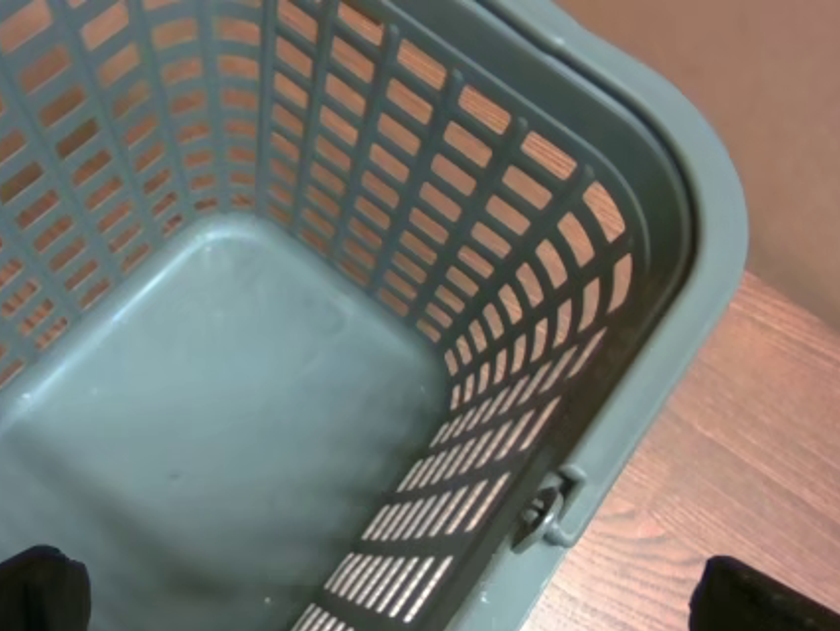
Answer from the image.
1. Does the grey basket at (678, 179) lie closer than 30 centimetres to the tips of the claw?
Yes
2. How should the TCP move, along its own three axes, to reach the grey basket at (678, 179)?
10.7 centimetres to the right, then 2.8 centimetres up, then 16.6 centimetres forward
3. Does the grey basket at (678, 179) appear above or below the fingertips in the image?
Above
